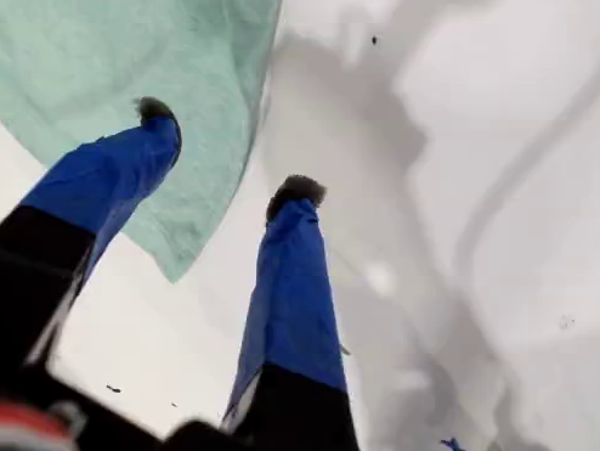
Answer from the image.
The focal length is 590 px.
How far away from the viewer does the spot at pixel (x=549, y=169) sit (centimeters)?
23
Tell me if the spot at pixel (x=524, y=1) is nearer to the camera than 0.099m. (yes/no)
No.
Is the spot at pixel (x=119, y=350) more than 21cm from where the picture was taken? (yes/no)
Yes.
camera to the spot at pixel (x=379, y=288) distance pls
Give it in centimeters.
29
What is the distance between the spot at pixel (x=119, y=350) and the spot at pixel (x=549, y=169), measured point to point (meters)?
0.27
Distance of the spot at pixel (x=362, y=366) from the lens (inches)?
12
